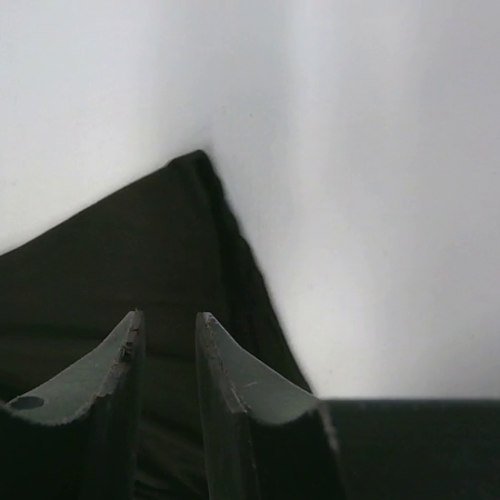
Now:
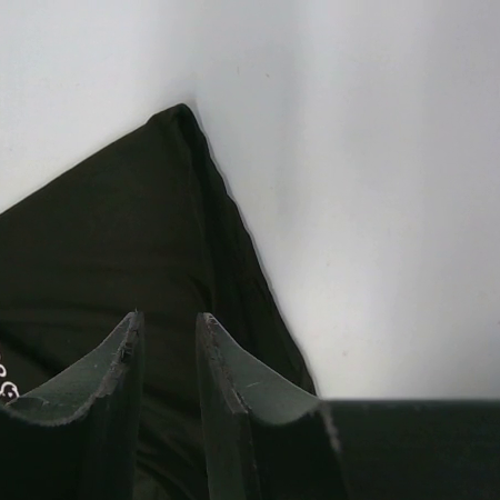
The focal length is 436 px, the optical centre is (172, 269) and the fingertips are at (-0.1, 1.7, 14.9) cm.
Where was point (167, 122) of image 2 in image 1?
[186, 166]
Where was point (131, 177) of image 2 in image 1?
[150, 216]
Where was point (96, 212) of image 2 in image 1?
[114, 248]
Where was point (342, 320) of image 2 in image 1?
[339, 337]
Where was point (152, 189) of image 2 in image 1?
[170, 228]
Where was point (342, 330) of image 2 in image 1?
[339, 346]
